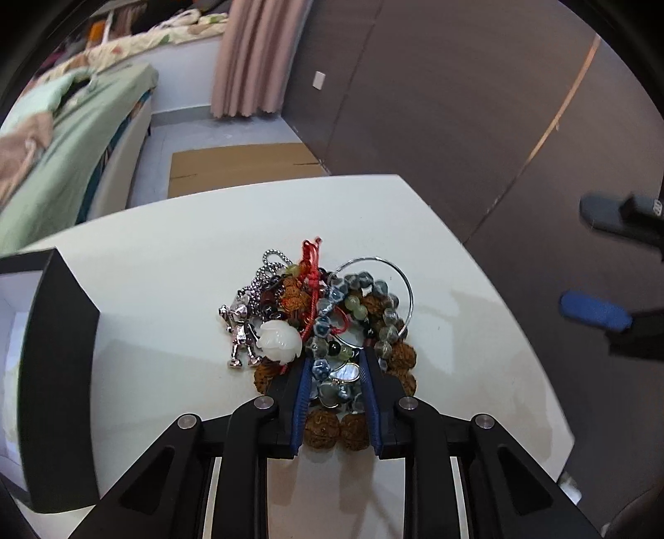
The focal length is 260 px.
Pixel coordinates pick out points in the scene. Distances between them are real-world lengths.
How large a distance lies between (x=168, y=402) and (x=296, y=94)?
1.523 metres

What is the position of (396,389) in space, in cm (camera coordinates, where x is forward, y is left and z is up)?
(8.7, -2.3, -3.7)

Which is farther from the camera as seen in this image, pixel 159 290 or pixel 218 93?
pixel 218 93

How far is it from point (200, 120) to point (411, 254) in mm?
1596

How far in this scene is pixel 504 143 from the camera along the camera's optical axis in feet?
1.309

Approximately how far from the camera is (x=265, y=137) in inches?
44.27

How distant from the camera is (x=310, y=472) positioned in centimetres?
9.9

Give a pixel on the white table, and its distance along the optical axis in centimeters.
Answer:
(166, 299), 12.6 centimeters

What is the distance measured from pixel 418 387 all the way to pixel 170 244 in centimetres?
18.5

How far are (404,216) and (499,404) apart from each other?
7.17 inches

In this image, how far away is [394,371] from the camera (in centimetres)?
12.9

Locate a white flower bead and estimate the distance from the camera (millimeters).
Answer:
(279, 341), 97 millimeters

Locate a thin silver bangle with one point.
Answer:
(405, 286)

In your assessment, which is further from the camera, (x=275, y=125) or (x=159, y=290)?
(x=275, y=125)

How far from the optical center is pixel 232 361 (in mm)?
117

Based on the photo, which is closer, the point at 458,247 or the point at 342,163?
the point at 458,247

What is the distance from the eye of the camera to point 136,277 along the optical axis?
0.125 meters

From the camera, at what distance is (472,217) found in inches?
21.04

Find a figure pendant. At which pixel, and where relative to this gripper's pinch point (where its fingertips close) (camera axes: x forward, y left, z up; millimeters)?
[241,332], offset (-5, 48, 12)

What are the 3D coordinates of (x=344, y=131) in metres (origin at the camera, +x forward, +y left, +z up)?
(0.863, -0.041, 0.615)

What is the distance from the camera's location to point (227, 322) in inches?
4.99

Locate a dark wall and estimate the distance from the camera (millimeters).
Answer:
(457, 104), 457 millimeters
